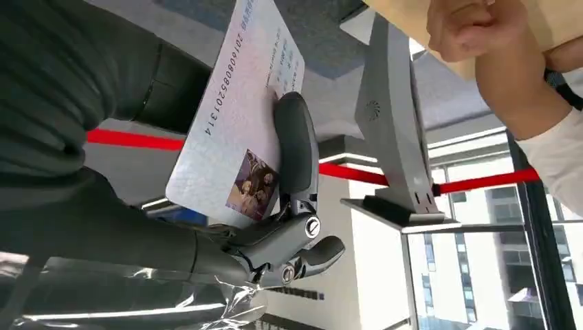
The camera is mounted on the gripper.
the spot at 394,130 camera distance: 126.2cm
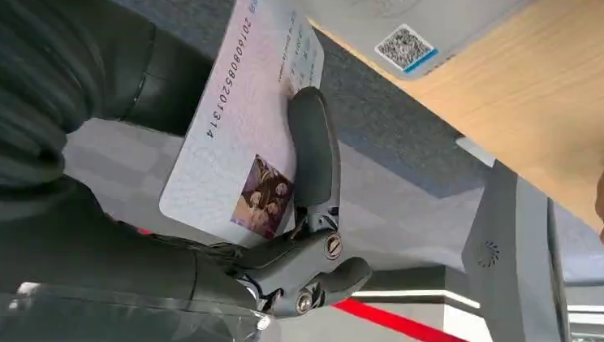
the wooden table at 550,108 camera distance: 22.7cm
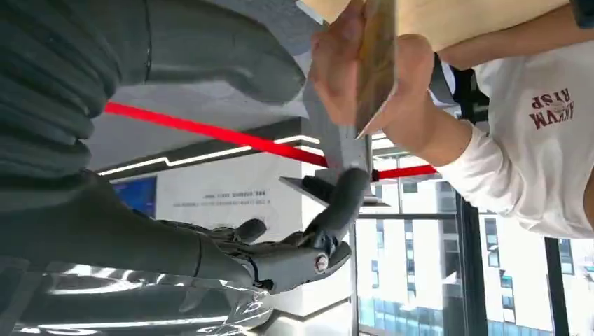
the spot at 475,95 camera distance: 101.6cm
